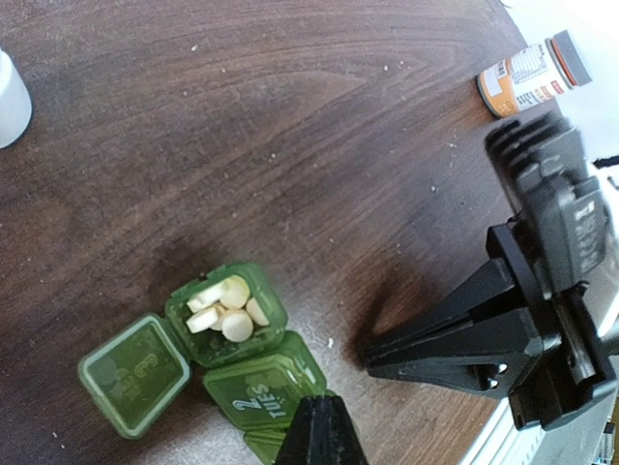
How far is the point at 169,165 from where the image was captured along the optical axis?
12.6 centimetres

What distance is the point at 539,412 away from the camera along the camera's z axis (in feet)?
0.381

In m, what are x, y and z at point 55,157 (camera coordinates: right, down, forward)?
(-0.108, -0.035, 0.101)

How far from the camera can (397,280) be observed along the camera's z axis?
0.585ft

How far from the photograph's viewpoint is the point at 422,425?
0.575 ft

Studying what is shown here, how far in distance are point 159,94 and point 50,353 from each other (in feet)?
0.391

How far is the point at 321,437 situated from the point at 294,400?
3.1 cm

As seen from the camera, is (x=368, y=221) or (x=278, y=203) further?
(x=368, y=221)

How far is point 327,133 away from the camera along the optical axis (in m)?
0.169

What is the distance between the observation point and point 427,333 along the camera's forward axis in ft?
0.452

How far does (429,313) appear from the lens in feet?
0.462

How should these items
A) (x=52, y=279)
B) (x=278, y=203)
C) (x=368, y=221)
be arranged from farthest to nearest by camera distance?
(x=368, y=221)
(x=278, y=203)
(x=52, y=279)

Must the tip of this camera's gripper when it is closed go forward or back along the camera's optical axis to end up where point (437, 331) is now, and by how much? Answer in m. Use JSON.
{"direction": "forward", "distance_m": 0.043}

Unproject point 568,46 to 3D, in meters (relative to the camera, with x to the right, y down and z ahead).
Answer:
(0.206, -0.161, 0.181)

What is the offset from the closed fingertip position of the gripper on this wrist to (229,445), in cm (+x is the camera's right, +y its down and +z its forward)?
(-4.0, 3.6, 2.7)

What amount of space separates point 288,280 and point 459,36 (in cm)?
31.6

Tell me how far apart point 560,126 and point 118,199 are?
0.151 m

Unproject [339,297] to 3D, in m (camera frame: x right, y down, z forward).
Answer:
(0.011, 0.027, 0.158)

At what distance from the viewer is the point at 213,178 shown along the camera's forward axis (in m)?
0.135

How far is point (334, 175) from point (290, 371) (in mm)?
104

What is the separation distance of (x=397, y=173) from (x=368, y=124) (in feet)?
0.114

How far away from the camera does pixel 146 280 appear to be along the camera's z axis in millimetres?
116

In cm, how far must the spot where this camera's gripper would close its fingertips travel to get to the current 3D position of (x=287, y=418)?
1.8

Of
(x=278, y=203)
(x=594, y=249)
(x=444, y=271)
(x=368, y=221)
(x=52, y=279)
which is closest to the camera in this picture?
(x=594, y=249)

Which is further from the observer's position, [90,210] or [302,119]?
[302,119]

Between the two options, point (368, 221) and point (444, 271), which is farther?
point (444, 271)

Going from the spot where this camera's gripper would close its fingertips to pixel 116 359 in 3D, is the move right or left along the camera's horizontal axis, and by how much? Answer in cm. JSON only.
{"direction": "left", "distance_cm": 6.9}
